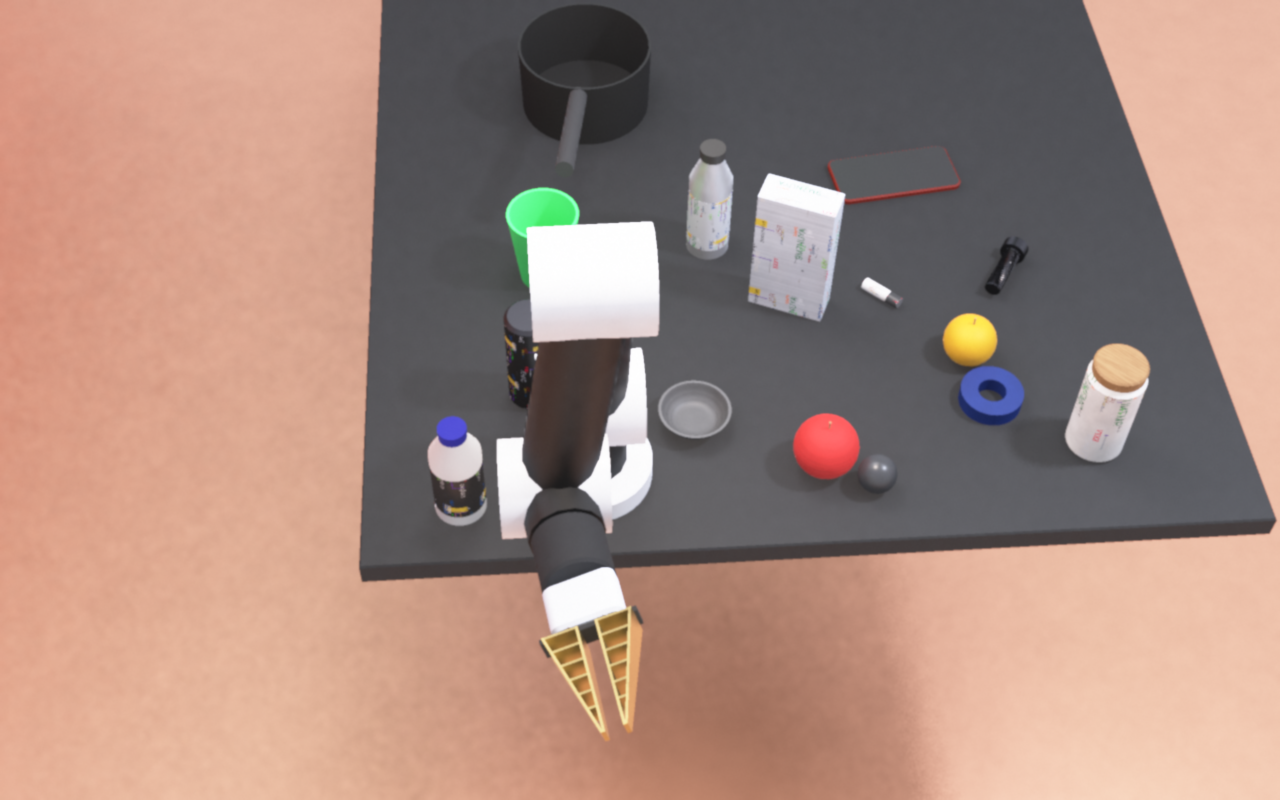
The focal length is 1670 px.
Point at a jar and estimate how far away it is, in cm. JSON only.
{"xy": [1107, 402], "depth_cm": 176.0}
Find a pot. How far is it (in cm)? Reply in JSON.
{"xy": [584, 61], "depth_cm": 224.8}
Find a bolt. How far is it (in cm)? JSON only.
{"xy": [1006, 263], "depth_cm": 199.6}
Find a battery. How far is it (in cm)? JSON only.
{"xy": [882, 293], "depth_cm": 198.0}
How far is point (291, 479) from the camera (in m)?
2.827
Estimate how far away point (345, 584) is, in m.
2.699
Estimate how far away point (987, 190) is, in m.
2.109
